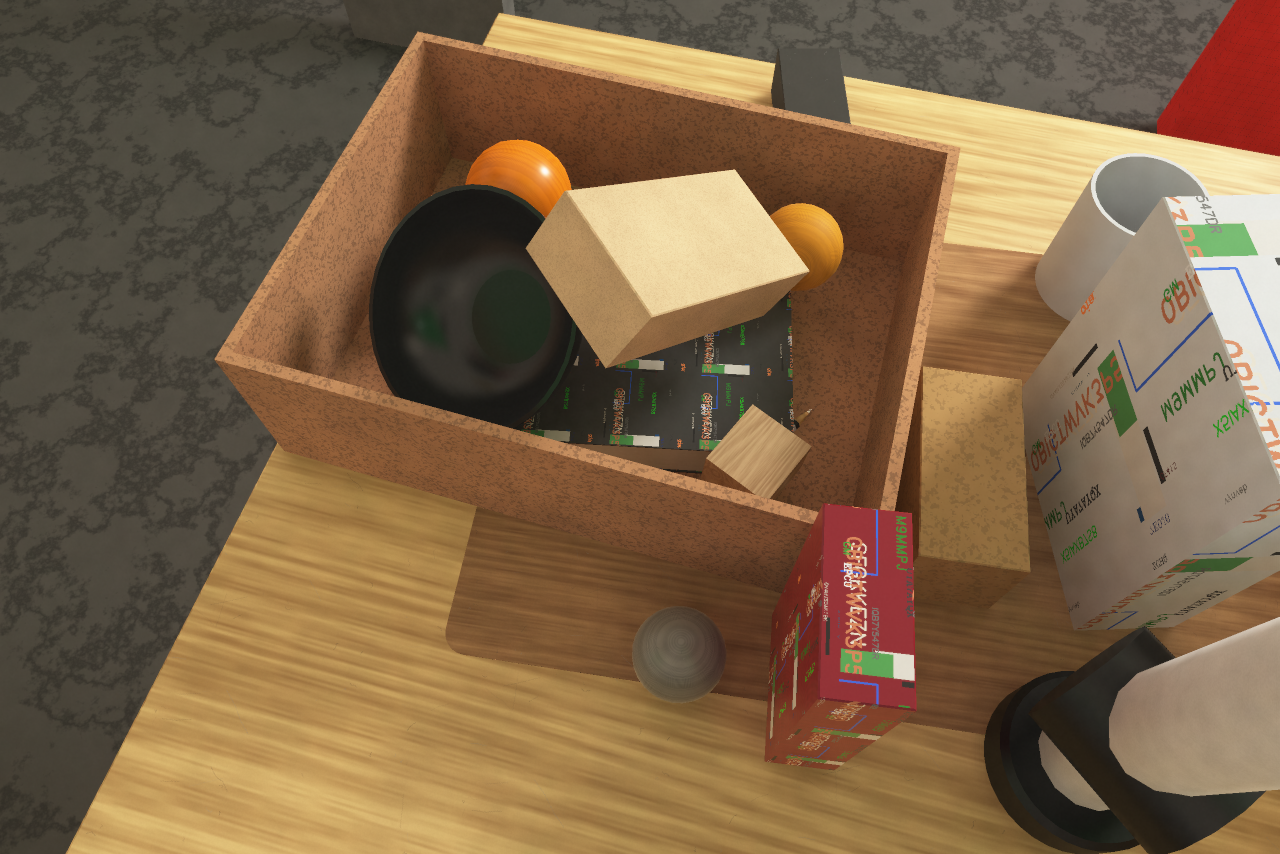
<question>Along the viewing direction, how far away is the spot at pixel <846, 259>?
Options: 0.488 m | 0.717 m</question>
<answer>0.717 m</answer>
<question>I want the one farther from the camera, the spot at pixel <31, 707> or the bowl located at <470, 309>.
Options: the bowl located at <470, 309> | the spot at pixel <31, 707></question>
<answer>the spot at pixel <31, 707></answer>
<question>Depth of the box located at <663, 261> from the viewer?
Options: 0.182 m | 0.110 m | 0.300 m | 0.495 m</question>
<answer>0.495 m</answer>
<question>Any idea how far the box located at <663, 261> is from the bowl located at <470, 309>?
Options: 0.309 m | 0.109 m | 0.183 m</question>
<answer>0.183 m</answer>
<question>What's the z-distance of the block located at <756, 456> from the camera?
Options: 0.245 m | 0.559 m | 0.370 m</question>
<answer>0.559 m</answer>
